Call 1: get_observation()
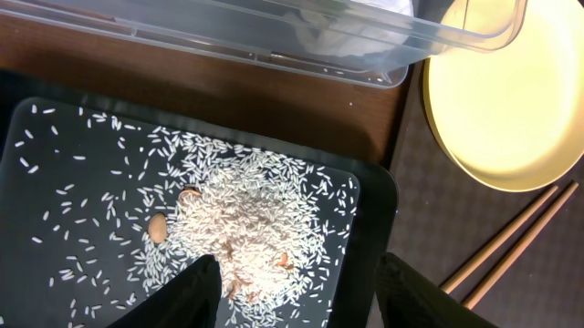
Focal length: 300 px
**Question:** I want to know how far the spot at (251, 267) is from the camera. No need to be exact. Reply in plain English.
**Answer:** The spot at (251, 267) is at a depth of 9 inches.

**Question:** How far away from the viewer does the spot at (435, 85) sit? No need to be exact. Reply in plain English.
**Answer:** The camera is separated from the spot at (435, 85) by 10 inches.

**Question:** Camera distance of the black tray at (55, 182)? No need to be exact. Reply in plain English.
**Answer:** The camera sees the black tray at (55, 182) at a depth of 8 inches.

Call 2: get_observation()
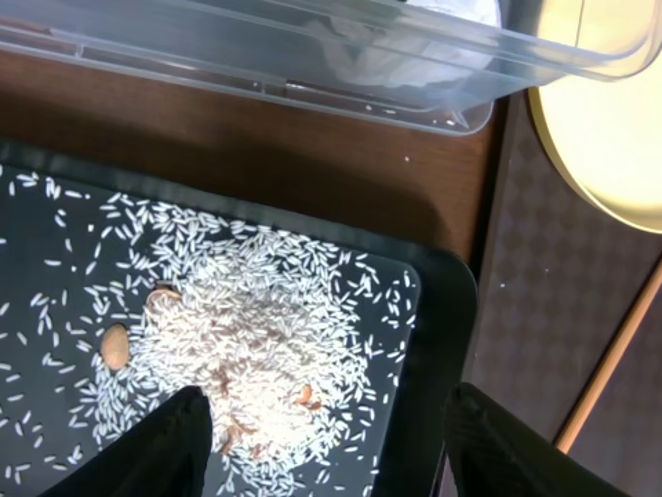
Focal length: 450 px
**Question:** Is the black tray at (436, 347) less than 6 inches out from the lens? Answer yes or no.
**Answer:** no

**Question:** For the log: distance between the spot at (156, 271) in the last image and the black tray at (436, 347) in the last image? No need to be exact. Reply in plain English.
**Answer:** The vector from the spot at (156, 271) in the last image to the black tray at (436, 347) in the last image has a length of 6 inches.

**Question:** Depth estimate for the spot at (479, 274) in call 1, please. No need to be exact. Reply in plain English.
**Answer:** Relative to the camera, the spot at (479, 274) in call 1 sits at a depth of 11 inches.

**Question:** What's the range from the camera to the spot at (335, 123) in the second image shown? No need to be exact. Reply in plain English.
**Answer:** The depth of the spot at (335, 123) in the second image shown is 9 inches.

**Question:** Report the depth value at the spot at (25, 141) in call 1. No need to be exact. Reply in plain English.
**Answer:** Measured from the camera, the spot at (25, 141) in call 1 is 7 inches away.

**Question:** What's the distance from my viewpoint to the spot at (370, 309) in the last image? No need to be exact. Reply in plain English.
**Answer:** The spot at (370, 309) in the last image sits 9 inches from the camera.

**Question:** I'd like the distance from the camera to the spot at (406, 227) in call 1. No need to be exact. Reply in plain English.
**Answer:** In camera coordinates, the spot at (406, 227) in call 1 has a depth of 10 inches.

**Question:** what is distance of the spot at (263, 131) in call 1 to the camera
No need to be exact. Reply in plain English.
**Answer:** As far as I can tell, the spot at (263, 131) in call 1 is 9 inches from the camera.

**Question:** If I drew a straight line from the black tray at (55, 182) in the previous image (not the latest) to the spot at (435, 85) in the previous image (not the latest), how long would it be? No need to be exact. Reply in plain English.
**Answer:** The black tray at (55, 182) in the previous image (not the latest) and the spot at (435, 85) in the previous image (not the latest) are 11 inches apart.

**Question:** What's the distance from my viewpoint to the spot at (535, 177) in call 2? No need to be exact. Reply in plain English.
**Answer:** Relative to the camera, the spot at (535, 177) in call 2 sits at a depth of 10 inches.

